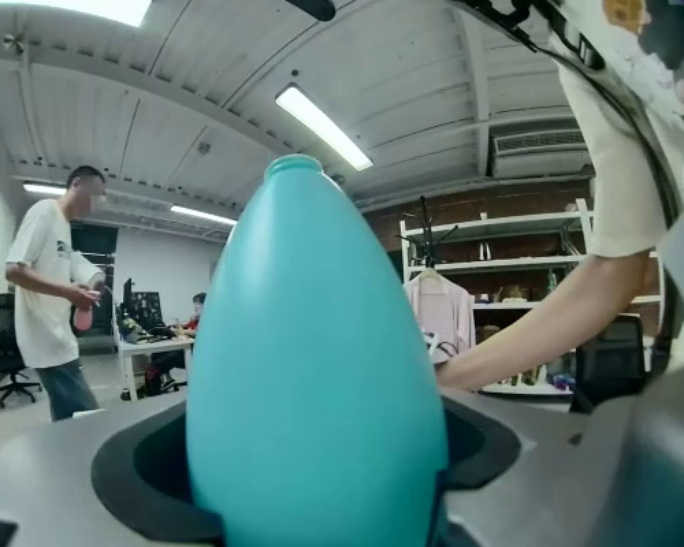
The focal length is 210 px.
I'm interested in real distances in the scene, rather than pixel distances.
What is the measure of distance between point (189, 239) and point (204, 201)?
61.48 inches

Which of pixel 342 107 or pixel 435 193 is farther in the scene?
pixel 435 193

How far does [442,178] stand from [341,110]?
2.000 m

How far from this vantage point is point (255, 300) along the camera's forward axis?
0.062m

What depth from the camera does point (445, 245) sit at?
2740mm

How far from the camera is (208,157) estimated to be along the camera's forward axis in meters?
2.132

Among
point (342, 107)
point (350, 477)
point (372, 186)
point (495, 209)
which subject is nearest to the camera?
point (350, 477)

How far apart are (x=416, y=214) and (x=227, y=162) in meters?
2.756

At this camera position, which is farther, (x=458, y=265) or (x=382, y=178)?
(x=382, y=178)

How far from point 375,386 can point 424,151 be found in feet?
10.024

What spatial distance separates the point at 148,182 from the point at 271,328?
12.719 ft

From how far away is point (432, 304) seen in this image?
3.537 ft

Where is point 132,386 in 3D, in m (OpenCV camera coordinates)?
(-1.538, 0.831, 0.930)

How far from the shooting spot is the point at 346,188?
10.698 ft

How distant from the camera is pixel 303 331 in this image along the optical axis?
57mm

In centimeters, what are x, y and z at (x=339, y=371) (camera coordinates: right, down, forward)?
(0.0, 2.7, 5.3)

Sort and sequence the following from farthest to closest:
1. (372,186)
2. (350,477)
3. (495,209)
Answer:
(372,186) > (495,209) > (350,477)

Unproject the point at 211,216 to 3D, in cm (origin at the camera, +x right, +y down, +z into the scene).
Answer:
(-216.0, -99.5, 300.3)

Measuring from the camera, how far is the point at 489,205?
2.550m

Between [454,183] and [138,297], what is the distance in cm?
387.7

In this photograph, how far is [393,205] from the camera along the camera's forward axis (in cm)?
325.5

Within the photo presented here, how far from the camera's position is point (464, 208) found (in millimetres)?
2712

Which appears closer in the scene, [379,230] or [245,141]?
[245,141]
